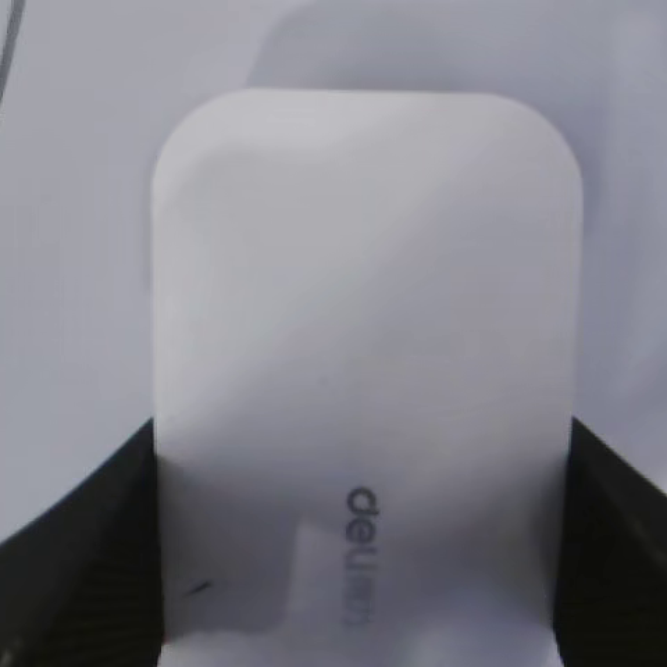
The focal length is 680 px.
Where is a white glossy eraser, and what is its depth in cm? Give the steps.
Position in the image: (368, 250)
Endpoints: (156, 378), (571, 378)
Size in pixels = 571 - 156 = 415 px
Real size ≈ 6.3 cm
Depth = focal length · real size / size in pixels = 680 · 6.3 / 415 = 10.3 cm
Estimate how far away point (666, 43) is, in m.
0.12
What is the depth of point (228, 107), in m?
0.10
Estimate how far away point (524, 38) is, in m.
0.12
